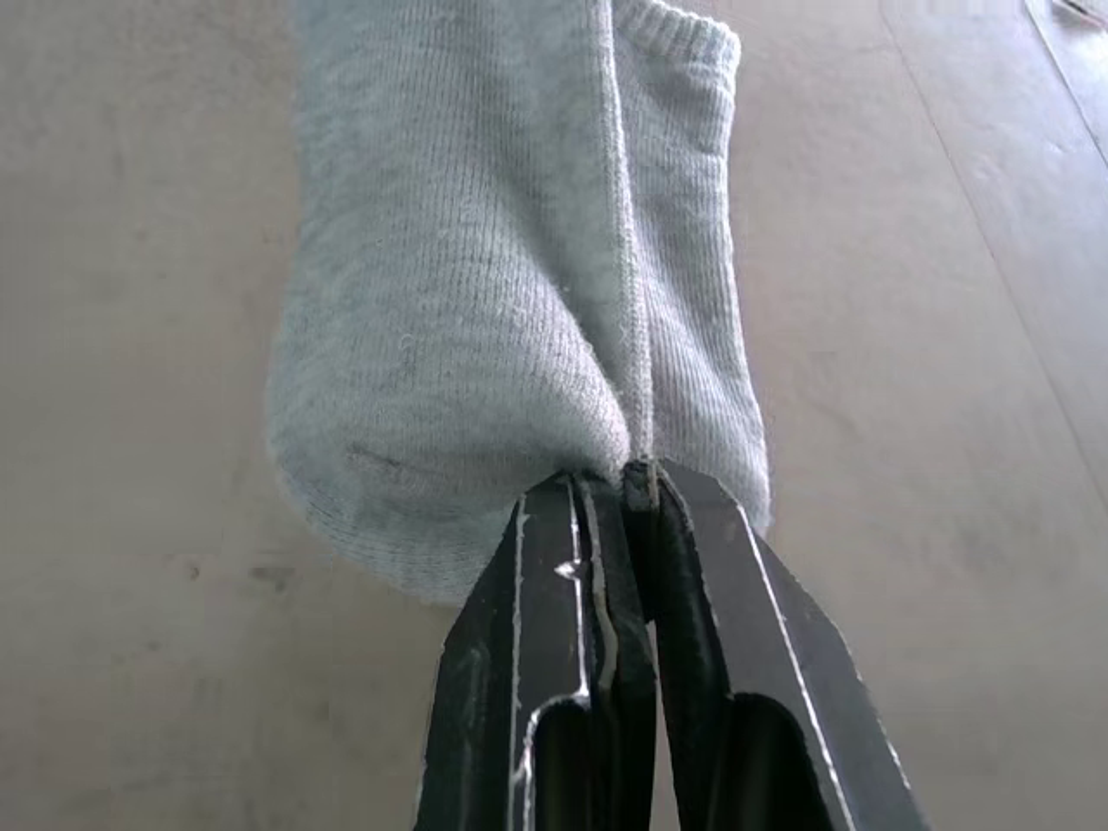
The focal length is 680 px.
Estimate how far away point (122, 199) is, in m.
0.156
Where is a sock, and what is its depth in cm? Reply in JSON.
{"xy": [513, 307], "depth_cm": 9.9}
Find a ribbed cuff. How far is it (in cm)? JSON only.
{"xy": [670, 33], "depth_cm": 14.5}
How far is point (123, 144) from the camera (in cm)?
16.2
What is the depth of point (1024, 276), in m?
0.139
